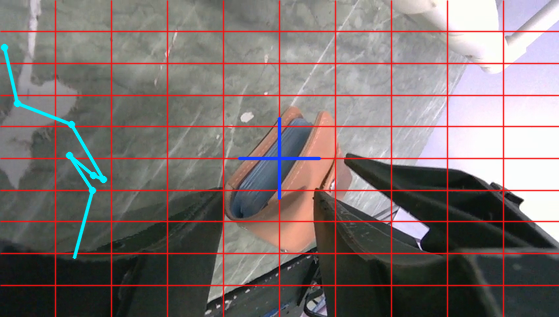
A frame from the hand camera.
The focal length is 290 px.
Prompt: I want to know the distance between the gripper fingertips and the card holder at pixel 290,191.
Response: 12 millimeters

